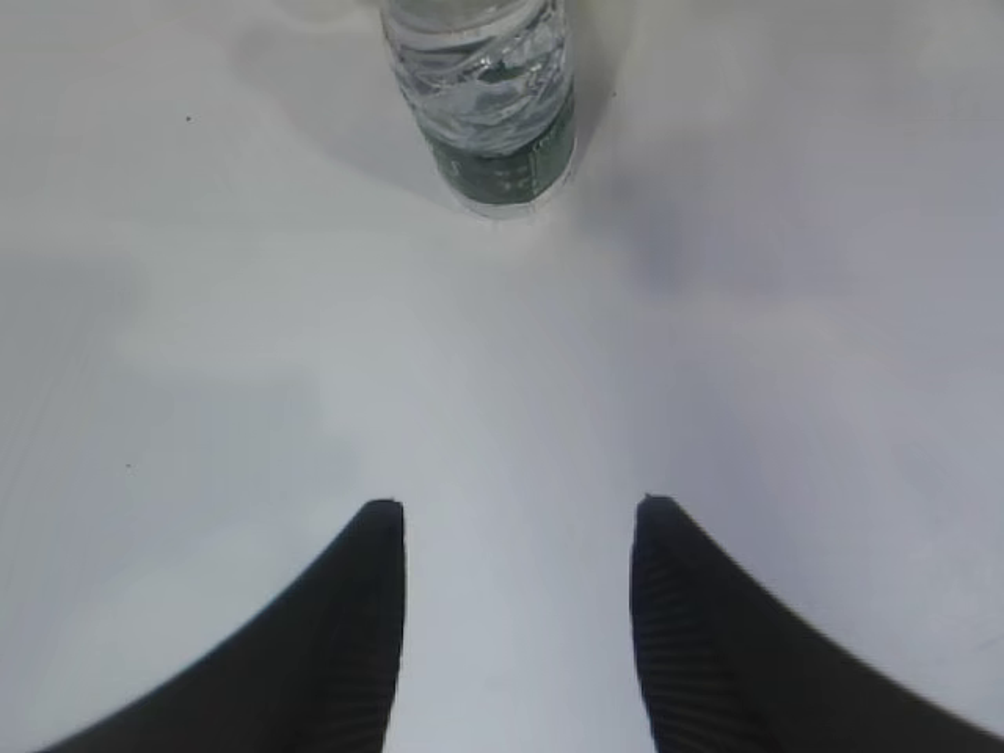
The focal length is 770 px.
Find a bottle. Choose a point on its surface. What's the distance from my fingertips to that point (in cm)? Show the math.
Where the fingertips would meet: at (517, 554), depth ≈ 12.0 cm
Bottle: at (482, 66), depth ≈ 22.1 cm
Forward = object depth − fingertip depth = 22.1 − 12.0 = 10.1 cm
Right of the fingertips ≈ -0.8 cm
Down from the fingertips ≈ -11.3 cm
Straight-line distance = √(forward² + right² + down²) = √(10.1² + (-0.8)² + (-11.3)²) = 15.2 cm
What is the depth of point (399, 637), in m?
0.114
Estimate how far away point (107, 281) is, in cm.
35.9
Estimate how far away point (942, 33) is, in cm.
33.5
